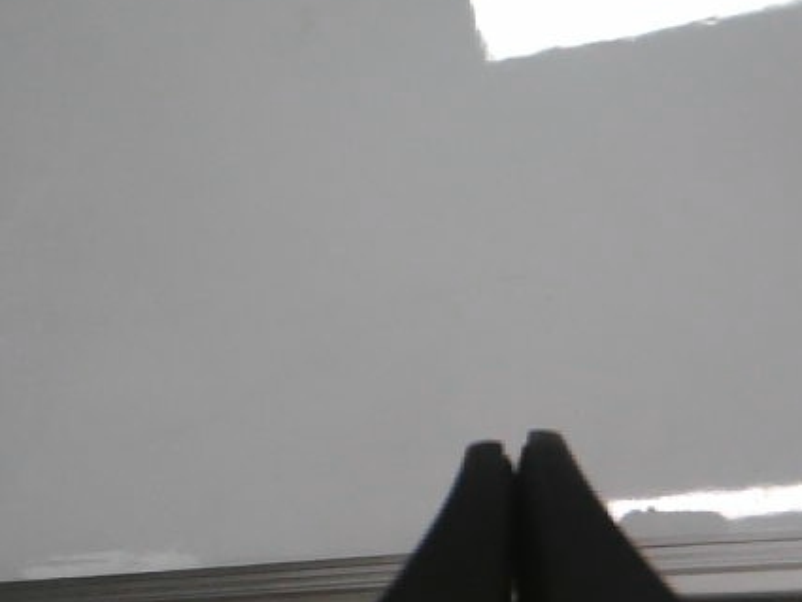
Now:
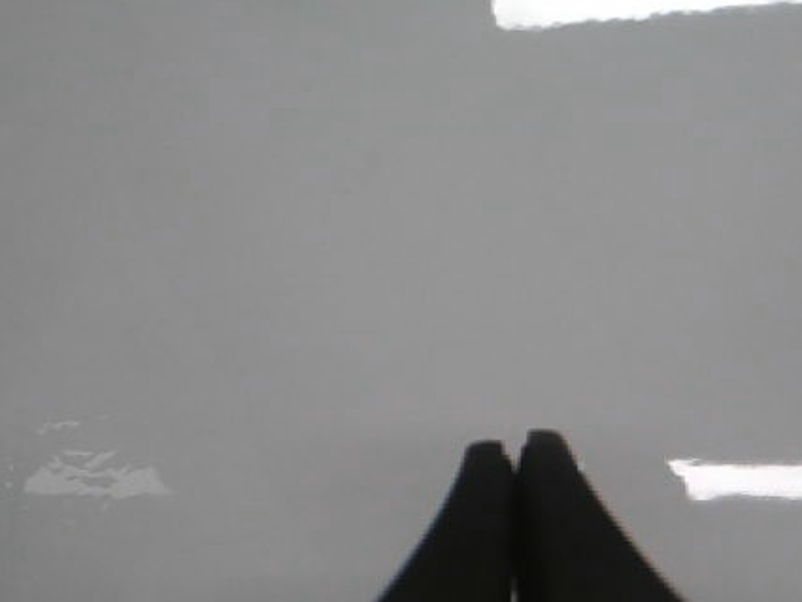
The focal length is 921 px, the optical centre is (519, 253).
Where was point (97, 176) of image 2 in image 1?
[15, 74]
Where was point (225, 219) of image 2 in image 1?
[152, 98]
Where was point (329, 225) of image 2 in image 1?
[263, 89]
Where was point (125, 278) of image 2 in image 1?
[48, 172]
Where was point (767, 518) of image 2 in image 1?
[772, 329]
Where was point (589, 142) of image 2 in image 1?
out of view
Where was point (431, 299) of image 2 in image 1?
[378, 149]
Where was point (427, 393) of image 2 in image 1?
[382, 247]
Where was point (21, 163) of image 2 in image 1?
out of view
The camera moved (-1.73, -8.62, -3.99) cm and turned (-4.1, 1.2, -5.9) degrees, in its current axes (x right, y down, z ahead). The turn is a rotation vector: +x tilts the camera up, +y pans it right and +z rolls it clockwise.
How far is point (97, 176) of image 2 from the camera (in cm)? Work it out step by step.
Same point in image 1: (15, 74)
Lens distortion: small
With the camera's turn undone = (15, 74) rotated by (4.1, -1.2, 5.9) degrees = (5, -52)
Shift in y = -52 - 176 = -228 px
Pixels from centre = -52 - 253 = -305 px
Depth = (focal length × move down - pixels from centre × move ahead) / shift = (921 × (-8.62) - (-305) × (-3.99)) / (-228) = (-7939.02 - 1216.95) / (-228) = -9155.97 / (-228) = 40.2 cm
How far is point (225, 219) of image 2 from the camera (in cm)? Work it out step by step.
Same point in image 1: (152, 98)
Lens distortion: small
With the camera's turn undone = (152, 98) rotated by (4.1, -1.2, 5.9) degrees = (145, -11)
Shift in y = -11 - 219 = -230 px
Pixels from centre = -11 - 253 = -264 px
Depth = (focal length × move down - pixels from centre × move ahead) / shift = (921 × (-8.62) - (-264) × (-3.99)) / (-230) = (-7939.02 - 1053.36) / (-230) = -8992.38 / (-230) = 39.1 cm
